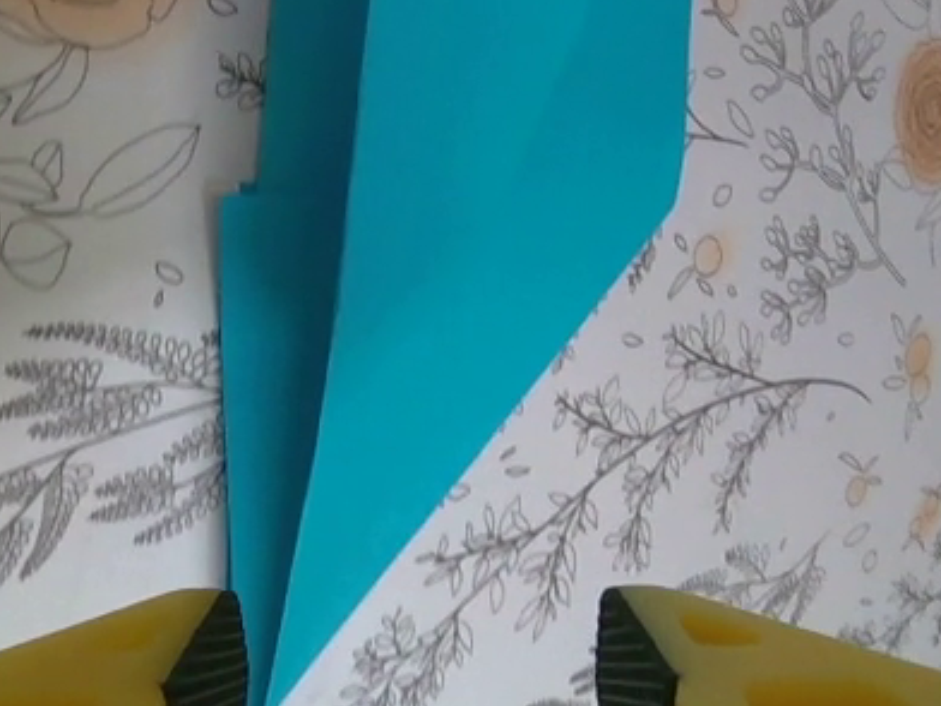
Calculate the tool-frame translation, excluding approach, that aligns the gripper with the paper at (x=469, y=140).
0.3 in to the right / 1.0 in up
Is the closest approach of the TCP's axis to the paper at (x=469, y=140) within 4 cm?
yes
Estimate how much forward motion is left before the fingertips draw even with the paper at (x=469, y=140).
3.1 in
